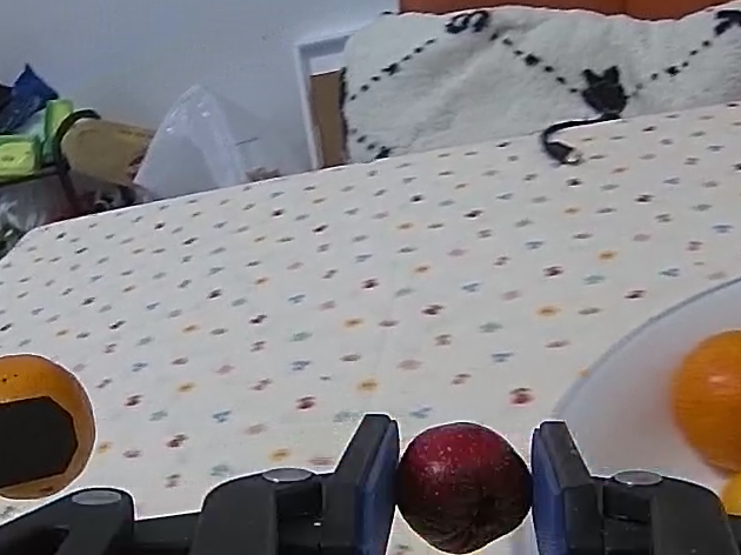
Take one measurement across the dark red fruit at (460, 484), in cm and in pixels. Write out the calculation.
Physical size ≈ 1.9 cm
Opposite edges: (428, 429), (494, 541)
Apparent size = √((494 − 428)² + (541 − 429)²) = 130 px
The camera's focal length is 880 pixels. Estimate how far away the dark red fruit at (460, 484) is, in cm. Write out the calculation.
Distance from the camera = focal length × physical size / apparent size = 880 × 1.9 / 130 = 12.9 cm
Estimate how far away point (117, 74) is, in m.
1.848
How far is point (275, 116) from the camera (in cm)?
185.6
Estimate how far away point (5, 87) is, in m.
1.783
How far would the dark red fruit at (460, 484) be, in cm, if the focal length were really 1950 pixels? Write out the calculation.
Distance from the camera = focal length × physical size / apparent size = 1950 × 1.9 / 130 = 28.5 cm
